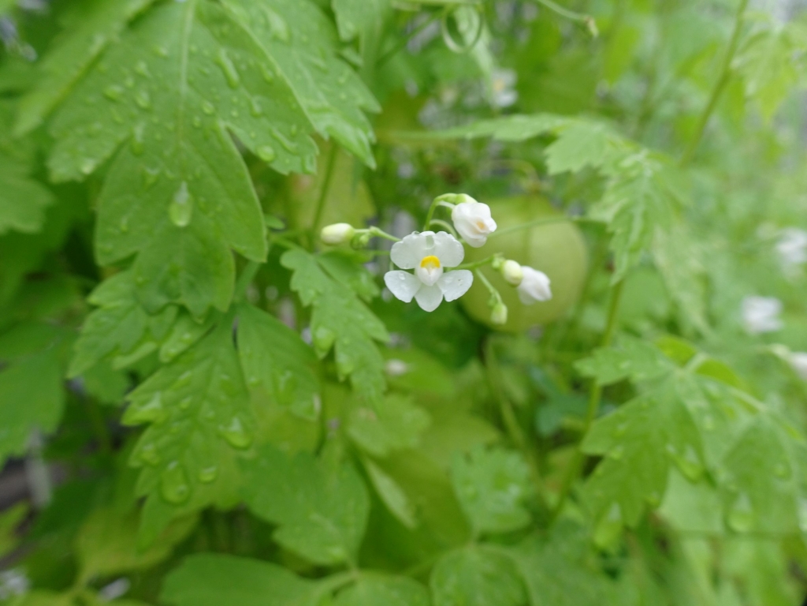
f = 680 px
**Which sits closer to the camera, the white flower bud @ [473, 221] or the round green fruit @ [534, 254], in this frame?**
the white flower bud

**From where the camera sits, does the curled tendril @ [460, 28] lie nearer than the white flower @ [428, 269]?**
no

**When you look at this photo, can you tell me which of the two, the point at [305, 430] or the serrated green leaf @ [191, 430], is positioned farther away from the camera that took it?**
the point at [305, 430]

